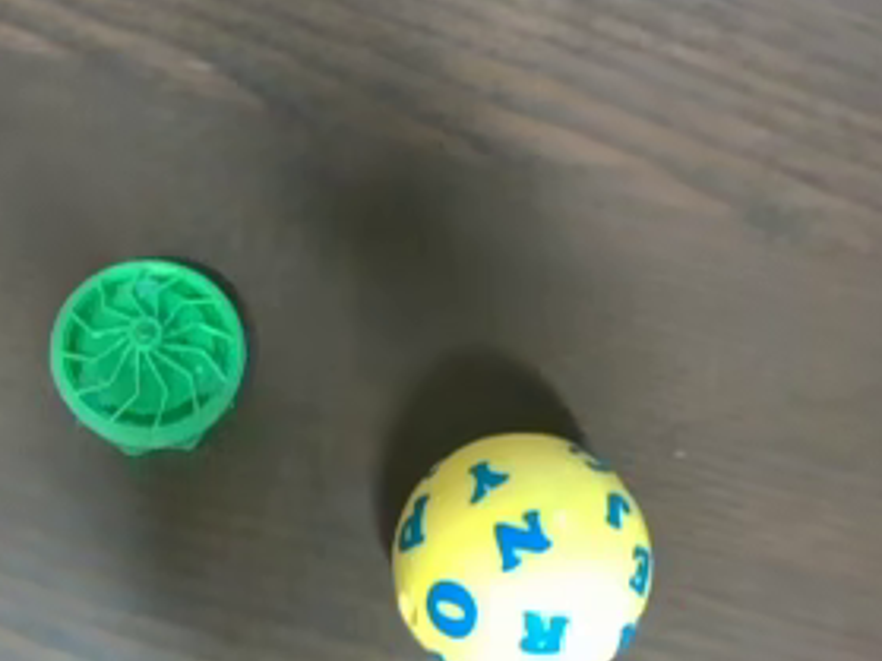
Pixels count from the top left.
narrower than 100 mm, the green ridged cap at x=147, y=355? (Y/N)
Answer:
Y
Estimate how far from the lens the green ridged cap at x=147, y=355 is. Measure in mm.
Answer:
274 mm
